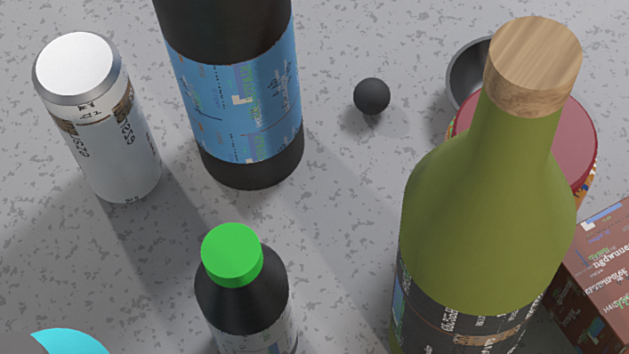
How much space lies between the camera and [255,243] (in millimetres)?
434

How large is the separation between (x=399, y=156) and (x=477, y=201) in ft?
0.89

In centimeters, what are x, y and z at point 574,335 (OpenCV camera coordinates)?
(15.8, 9.7, 53.8)

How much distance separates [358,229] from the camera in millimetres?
592

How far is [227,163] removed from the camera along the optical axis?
578 millimetres

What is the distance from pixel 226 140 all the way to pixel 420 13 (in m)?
0.21

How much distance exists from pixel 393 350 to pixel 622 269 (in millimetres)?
142

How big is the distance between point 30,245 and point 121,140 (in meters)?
0.12

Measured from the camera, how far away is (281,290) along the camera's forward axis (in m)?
0.46

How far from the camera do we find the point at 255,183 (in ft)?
1.97

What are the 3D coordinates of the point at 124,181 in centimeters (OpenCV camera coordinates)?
(-12.7, 0.3, 57.8)

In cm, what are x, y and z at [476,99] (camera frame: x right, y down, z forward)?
(9.2, -4.4, 49.8)

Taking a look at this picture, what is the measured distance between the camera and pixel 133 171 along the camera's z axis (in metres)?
0.57

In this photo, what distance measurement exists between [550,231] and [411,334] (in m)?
0.14

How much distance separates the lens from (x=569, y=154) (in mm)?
479

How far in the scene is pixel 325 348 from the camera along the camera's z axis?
21.79 inches

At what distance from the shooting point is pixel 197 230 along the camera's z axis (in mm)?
596
